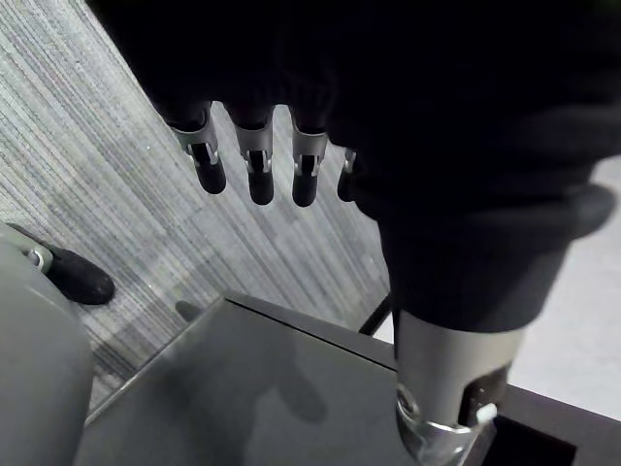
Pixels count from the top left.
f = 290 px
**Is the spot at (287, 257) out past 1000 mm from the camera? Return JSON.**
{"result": false}

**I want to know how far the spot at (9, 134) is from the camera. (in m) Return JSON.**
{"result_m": 0.438}

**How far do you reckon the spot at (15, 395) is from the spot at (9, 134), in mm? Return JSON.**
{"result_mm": 510}

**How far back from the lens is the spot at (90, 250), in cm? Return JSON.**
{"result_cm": 49.8}

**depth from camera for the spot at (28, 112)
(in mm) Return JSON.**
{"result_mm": 448}

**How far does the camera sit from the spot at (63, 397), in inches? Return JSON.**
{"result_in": 5.8}

